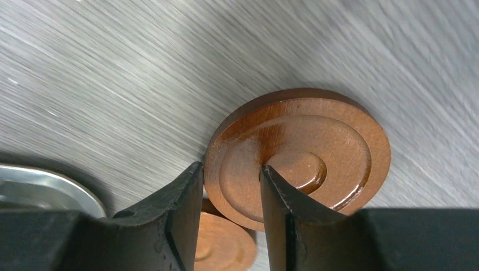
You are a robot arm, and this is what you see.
> Is the orange-brown round wooden coaster located at (x=303, y=131) sitting left or right of the fingertips? Tell me briefly.
From what I can see, right.
